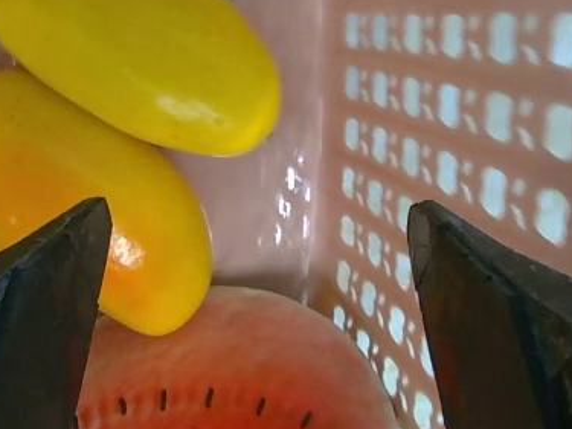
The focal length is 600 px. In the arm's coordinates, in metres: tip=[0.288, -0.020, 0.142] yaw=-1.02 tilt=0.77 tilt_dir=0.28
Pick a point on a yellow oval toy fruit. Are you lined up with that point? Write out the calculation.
Yellow oval toy fruit: pixel (26, 154)
Going straight down, the gripper lands at: (212, 164)
Offset right in the picture: about -0.064 m
Offset up in the picture: about 0.008 m
Picture right, in the arm's axes = (cos(yaw), sin(yaw)) = (cos(-1.02), sin(-1.02)) = (0.523, -0.852)
Picture up, in the arm's axes = (-sin(yaw), cos(yaw)) = (0.852, 0.523)
Move = offset right * picture right + offset up * picture up = -0.064 * (0.523, -0.852) + 0.008 * (0.852, 0.523) = (-0.027, 0.059) m
Goal = tip + move = (0.288, -0.020) + (-0.027, 0.059) = (0.261, 0.039) m
Distance to move = sqrt((-0.027)^2 + 0.059^2) = 0.065 m
Lined up (within 0.02 m)? 0.065 >= 0.02, so no
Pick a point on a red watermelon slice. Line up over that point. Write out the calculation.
Red watermelon slice: pixel (257, 383)
Going straight down, the gripper lands at: (212, 164)
Offset right in the picture: about 0.014 m
Offset up in the picture: about -0.082 m
Picture right, in the arm's axes = (cos(yaw), sin(yaw)) = (cos(-1.02), sin(-1.02)) = (0.523, -0.852)
Picture up, in the arm's axes = (-sin(yaw), cos(yaw)) = (0.852, 0.523)
Move = offset right * picture right + offset up * picture up = 0.014 * (0.523, -0.852) + (-0.082) * (0.852, 0.523) = (-0.063, -0.055) m
Goal = tip + move = (0.288, -0.020) + (-0.063, -0.055) = (0.225, -0.075) m
Distance to move = sqrt((-0.063)^2 + (-0.055)^2) = 0.084 m
Already lined up (within 0.02 m)? 0.084 >= 0.02, so no
